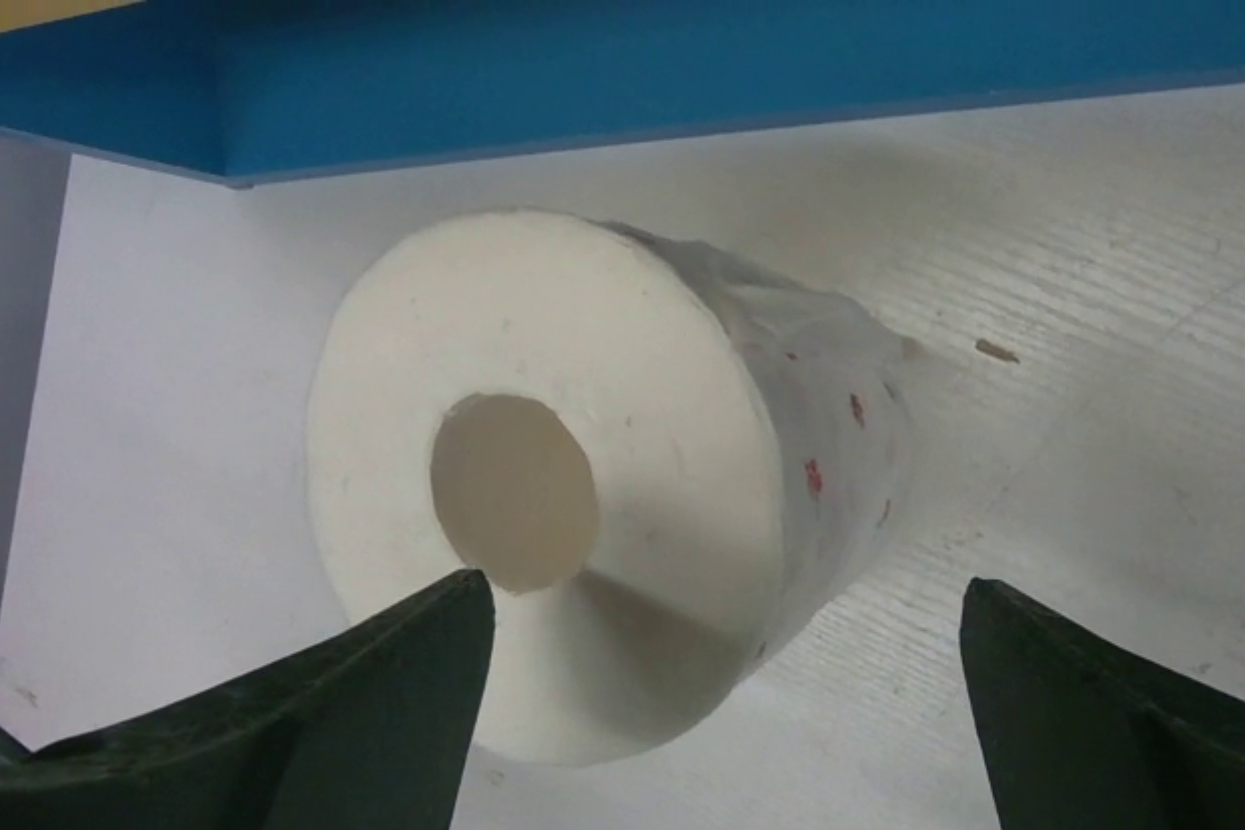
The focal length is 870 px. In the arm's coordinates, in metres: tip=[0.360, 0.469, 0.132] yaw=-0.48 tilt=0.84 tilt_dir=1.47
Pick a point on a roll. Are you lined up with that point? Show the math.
Roll: pixel (608, 430)
Going straight down, the gripper lands at: (733, 581)
Offset right in the picture: about -0.025 m
Offset up in the picture: about 0.026 m
Picture right, in the arm's axes = (cos(yaw), sin(yaw)) = (cos(-0.48), sin(-0.48)) = (0.887, -0.462)
Picture up, in the arm's axes = (-sin(yaw), cos(yaw)) = (0.462, 0.887)
Move = offset right * picture right + offset up * picture up = -0.025 * (0.887, -0.462) + 0.026 * (0.462, 0.887) = (-0.010, 0.035) m
New position = tip + move = (0.360, 0.469) + (-0.010, 0.035) = (0.350, 0.504) m
Distance to move = sqrt((-0.010)^2 + 0.035^2) = 0.036 m
Lined up (within 0.02 m)? 0.036 >= 0.02, so no
